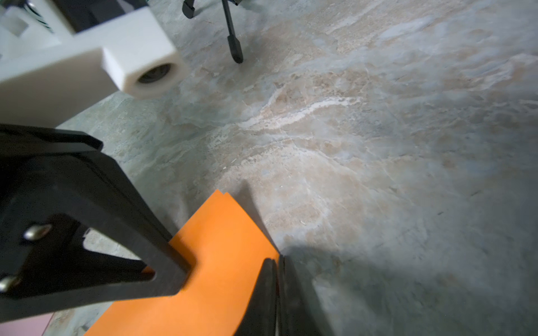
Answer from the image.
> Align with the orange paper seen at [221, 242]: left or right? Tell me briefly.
With the gripper as reference, the orange paper seen at [221, 242] sits to the left.
